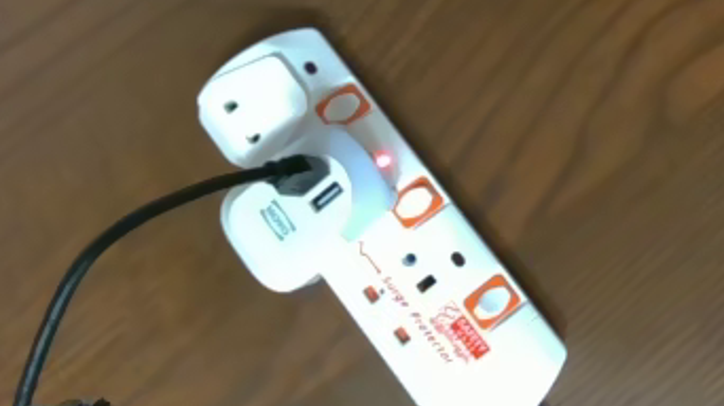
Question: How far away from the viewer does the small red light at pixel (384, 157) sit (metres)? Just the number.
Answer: 0.306

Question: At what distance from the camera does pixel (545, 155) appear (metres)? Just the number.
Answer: 0.314

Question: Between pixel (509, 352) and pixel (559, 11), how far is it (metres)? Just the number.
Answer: 0.159

